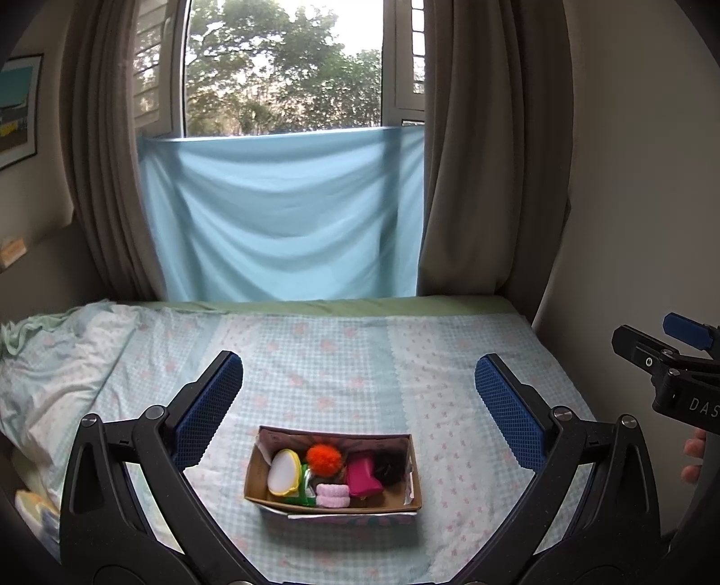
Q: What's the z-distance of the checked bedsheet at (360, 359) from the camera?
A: Estimated at 79.0cm.
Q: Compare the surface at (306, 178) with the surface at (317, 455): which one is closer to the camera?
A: The nearer one is the surface at (317, 455).
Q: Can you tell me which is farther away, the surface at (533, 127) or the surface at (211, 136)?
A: I'd go with the surface at (211, 136).
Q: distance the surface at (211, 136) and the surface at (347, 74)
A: It comes to 60.3cm.
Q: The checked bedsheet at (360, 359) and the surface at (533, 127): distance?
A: Around 98.3cm.
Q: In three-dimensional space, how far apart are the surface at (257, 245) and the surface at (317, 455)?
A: Somewhere around 91.4cm.
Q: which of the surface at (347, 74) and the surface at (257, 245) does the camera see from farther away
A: The surface at (257, 245) is more distant.
